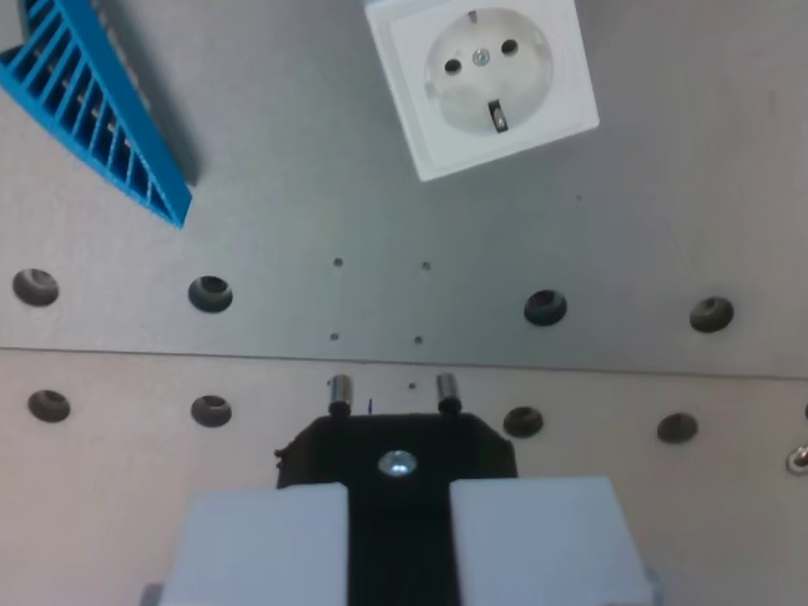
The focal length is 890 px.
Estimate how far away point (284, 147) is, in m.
0.340
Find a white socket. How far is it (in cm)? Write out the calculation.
Pixel: (470, 15)
Endpoints: (385, 75), (574, 16)
Size in the image = √((574 - 385)² + (75 - 16)²) = 198 px
Real size ≈ 5.9 cm
Depth = focal length · real size / size in the image = 890 · 5.9 / 198 = 26.5 cm
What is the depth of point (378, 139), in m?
0.339
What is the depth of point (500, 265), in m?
0.367
